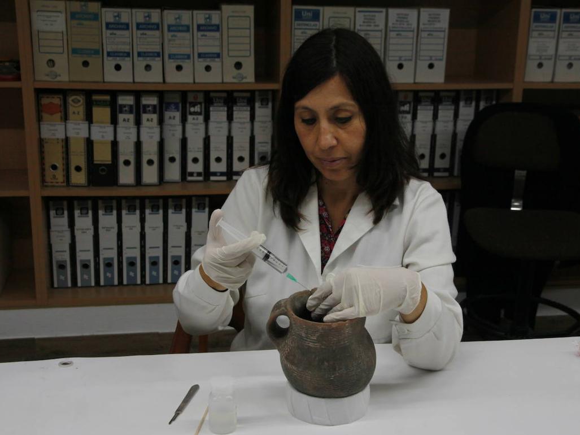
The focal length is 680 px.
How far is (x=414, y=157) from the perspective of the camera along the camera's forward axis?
1.60 meters

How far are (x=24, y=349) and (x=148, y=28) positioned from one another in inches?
51.9

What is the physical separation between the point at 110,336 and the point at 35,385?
5.60 ft

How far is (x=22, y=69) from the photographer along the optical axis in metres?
2.39

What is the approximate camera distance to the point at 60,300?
267 centimetres

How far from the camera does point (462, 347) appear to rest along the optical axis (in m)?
1.25

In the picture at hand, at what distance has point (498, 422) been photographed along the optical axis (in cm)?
100

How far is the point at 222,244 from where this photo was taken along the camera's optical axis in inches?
49.6

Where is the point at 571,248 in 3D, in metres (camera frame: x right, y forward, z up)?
(0.89, 2.11, -0.10)

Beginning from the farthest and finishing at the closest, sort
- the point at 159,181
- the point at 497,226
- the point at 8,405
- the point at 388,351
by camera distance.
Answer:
the point at 159,181 → the point at 497,226 → the point at 388,351 → the point at 8,405

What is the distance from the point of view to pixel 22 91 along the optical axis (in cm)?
243

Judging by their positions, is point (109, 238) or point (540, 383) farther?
point (109, 238)

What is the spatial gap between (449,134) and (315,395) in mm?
1985

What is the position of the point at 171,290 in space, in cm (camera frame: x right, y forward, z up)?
(-48, 277, -30)

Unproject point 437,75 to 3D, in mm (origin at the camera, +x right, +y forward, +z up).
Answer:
(587, 2671, 561)

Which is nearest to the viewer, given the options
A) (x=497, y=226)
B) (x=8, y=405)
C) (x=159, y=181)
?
(x=8, y=405)

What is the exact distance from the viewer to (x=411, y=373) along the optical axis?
1157 mm

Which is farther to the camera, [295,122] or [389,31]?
[389,31]

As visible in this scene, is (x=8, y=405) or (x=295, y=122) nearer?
(x=8, y=405)

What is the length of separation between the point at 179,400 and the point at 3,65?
1877 millimetres

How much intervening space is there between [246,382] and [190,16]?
5.76 feet

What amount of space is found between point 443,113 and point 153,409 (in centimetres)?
203

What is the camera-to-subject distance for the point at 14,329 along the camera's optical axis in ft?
8.90
